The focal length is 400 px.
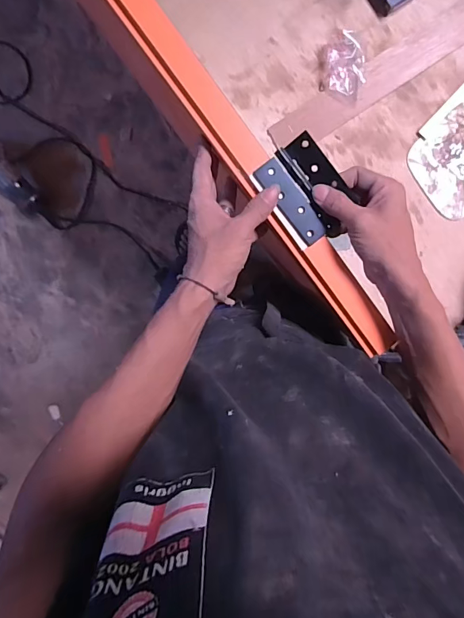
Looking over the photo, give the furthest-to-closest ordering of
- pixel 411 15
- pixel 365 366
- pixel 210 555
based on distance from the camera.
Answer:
pixel 411 15
pixel 365 366
pixel 210 555

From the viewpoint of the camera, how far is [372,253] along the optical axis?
378 mm

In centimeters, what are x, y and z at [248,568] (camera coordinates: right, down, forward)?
(1.1, 13.2, 22.6)

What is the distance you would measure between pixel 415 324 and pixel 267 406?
168 millimetres

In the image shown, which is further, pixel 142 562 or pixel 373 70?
pixel 373 70

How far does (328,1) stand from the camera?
496 mm

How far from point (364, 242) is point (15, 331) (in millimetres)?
1502

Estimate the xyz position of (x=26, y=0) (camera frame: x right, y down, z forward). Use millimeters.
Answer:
(-652, -994, 1277)

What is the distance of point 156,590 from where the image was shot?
23.1 cm

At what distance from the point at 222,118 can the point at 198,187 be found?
76 millimetres

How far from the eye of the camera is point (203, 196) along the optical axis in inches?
16.18

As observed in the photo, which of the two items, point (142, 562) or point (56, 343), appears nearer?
point (142, 562)

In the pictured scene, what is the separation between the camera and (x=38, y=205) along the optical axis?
55.33 inches

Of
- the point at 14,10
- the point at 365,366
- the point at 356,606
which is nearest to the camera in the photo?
the point at 356,606

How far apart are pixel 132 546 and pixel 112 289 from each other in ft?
4.344

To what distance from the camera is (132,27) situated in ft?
1.273

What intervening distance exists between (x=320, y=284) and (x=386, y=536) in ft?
0.834

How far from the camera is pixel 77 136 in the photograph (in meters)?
1.372

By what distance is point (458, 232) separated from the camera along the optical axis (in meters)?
0.556

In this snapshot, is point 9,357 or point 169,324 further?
point 9,357

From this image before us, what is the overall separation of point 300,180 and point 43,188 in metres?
1.229

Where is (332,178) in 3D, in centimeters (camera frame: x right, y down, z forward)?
(10.8, -14.0, 40.6)

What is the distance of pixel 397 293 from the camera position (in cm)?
39.0
